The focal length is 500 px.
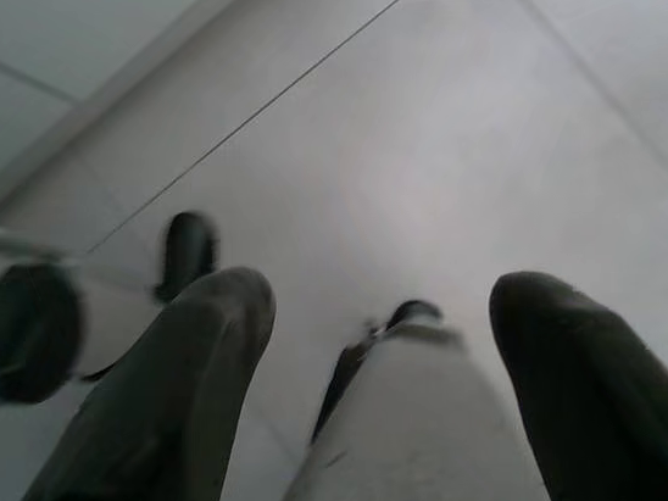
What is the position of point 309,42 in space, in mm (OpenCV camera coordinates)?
(-29, -243, 569)

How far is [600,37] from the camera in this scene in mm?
529

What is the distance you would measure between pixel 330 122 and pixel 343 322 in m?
0.23

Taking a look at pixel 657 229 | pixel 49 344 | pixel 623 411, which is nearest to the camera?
pixel 623 411

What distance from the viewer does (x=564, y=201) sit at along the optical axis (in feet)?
1.77

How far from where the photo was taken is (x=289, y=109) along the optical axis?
577mm

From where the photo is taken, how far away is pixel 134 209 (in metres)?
0.61

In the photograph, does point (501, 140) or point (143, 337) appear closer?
point (143, 337)

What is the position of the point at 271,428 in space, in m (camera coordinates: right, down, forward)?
(-0.073, 0.206, 0.578)

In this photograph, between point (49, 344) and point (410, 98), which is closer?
point (49, 344)

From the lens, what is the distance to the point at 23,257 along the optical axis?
290 millimetres

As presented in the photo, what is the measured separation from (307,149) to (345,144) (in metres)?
0.04

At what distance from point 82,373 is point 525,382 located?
30.8 centimetres

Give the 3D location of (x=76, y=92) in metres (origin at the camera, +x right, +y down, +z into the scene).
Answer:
(-0.308, -0.189, 0.585)

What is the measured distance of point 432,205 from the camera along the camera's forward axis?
55.9 centimetres

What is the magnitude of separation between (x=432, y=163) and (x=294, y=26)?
0.23 m

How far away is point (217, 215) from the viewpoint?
1.962 feet

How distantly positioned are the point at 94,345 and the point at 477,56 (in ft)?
1.57

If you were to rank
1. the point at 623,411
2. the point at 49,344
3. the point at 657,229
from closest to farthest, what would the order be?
the point at 623,411, the point at 49,344, the point at 657,229

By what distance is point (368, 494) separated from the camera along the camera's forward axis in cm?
10.3

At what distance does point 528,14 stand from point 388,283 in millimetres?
339

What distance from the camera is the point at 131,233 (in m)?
0.61

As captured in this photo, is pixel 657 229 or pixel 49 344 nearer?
pixel 49 344
